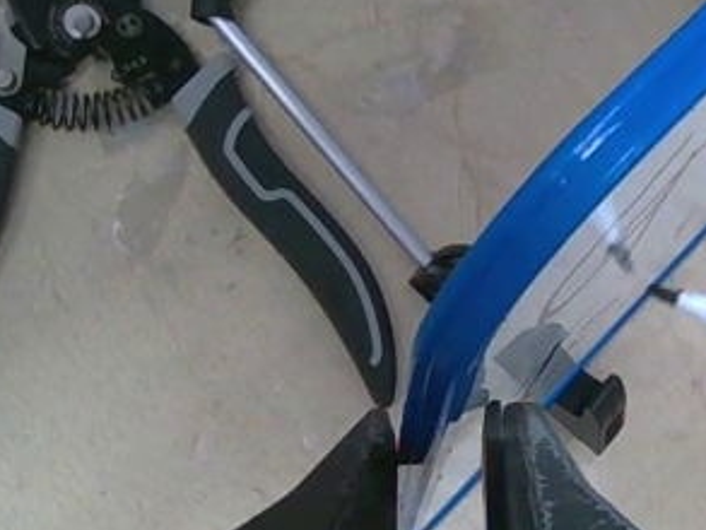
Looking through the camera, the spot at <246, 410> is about 0.286 m away.
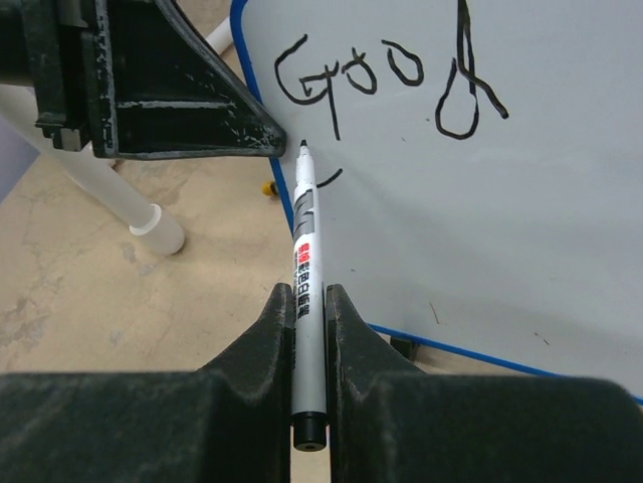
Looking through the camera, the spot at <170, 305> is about 0.391 m away.
